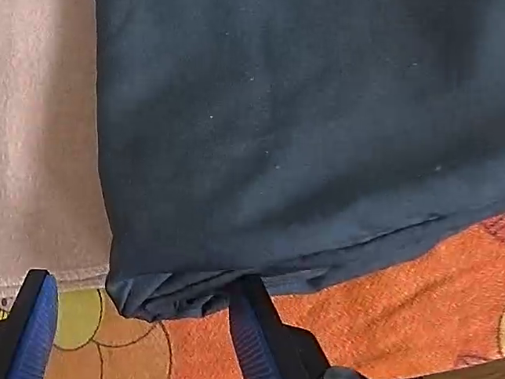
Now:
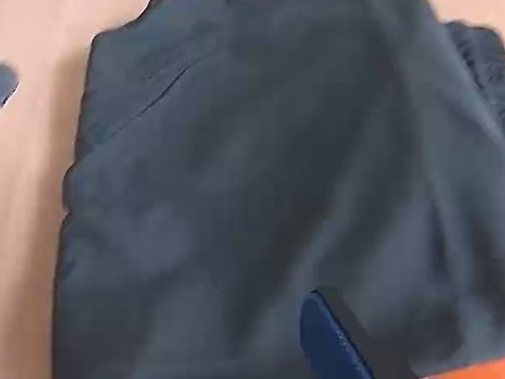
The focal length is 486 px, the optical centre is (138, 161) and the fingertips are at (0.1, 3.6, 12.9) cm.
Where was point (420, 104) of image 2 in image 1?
out of view
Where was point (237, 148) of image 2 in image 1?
out of view
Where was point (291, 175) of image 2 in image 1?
out of view
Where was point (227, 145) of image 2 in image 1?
out of view
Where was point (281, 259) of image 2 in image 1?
out of view
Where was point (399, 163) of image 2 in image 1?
out of view
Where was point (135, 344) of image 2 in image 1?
[241, 134]
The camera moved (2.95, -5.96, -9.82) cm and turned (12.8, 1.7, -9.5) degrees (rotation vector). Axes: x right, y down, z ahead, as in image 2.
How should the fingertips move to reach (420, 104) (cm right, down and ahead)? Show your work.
Same point in image 1: out of view, so can't triangulate
Estimated depth ≈ 18.2 cm
Right of the camera ≈ 12.1 cm
Down from the camera ≈ -2.4 cm
Offset = (right, down, depth) - fingertips = (12.1, -2.4, 18.2) - (0.1, 3.6, 12.9) = (12.0, -6.0, 5.3) cm
Between the fingers? no
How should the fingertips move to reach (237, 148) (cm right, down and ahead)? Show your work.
Same point in image 1: out of view, so can't triangulate
Estimated depth ≈ 25.0 cm
Right of the camera = (x - centre x) × depth / focal length = (237 - 138) × 25.0 / 486 = 5.1 cm
Down from the camera = (y - centre y) × depth / focal length = (148 - 161) × 25.0 / 486 = -0.7 cm
Offset = (right, down, depth) - fingertips = (5.1, -0.7, 25.0) - (0.1, 3.6, 12.9) = (5.0, -4.3, 12.1) cm
Between the fingers? no
